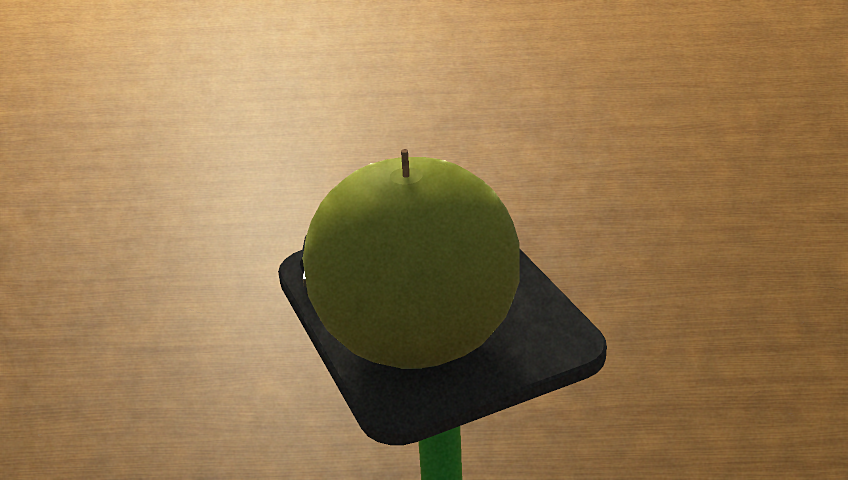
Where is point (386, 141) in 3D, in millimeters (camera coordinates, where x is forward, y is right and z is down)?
(939, -37, -96)

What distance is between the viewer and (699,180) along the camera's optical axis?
2.796 feet

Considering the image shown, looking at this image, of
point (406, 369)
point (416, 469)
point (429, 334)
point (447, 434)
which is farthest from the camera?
point (416, 469)

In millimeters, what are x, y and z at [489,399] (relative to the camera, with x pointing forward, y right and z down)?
(356, 24, 59)

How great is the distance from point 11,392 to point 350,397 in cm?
40.3

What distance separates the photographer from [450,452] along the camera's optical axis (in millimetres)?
445

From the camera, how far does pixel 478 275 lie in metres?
0.33

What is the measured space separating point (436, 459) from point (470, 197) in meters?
0.16

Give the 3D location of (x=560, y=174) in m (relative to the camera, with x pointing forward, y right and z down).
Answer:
(0.872, 0.124, -0.059)

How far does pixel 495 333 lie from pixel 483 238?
65mm

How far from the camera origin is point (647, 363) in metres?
0.66

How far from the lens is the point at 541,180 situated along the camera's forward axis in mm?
865

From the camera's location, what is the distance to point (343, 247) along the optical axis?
1.090 feet

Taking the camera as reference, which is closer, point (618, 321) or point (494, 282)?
point (494, 282)

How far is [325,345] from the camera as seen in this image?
15.17 inches

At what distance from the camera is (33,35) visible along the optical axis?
121.1 cm

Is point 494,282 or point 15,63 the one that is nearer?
point 494,282

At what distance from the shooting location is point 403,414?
0.35m

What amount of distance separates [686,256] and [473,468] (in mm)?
276

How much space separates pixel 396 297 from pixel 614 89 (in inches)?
28.93

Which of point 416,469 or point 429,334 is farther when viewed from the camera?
point 416,469

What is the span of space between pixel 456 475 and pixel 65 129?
69.8cm

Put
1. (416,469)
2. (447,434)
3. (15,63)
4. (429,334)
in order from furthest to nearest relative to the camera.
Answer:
1. (15,63)
2. (416,469)
3. (447,434)
4. (429,334)
